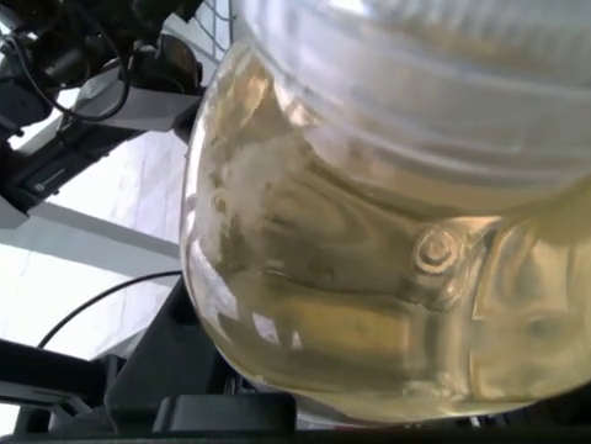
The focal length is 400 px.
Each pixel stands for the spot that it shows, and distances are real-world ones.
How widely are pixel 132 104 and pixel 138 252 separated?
4.333 feet

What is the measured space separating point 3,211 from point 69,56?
0.787ft

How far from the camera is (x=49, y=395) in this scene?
0.275 metres

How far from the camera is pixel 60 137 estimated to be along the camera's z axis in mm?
484

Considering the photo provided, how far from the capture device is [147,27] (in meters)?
0.393

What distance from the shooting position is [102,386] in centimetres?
30.2

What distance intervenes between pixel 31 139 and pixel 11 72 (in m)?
0.098

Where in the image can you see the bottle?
(424, 247)

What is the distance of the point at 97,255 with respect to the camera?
1.582 meters

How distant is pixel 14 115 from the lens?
1.467 feet

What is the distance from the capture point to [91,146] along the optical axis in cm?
48.7

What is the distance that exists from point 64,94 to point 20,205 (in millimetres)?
169

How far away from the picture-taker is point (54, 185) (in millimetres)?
522

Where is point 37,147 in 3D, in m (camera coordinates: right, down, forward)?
(-0.306, -0.089, 0.498)

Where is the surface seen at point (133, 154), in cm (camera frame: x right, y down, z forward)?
(-107.5, -44.9, 275.9)
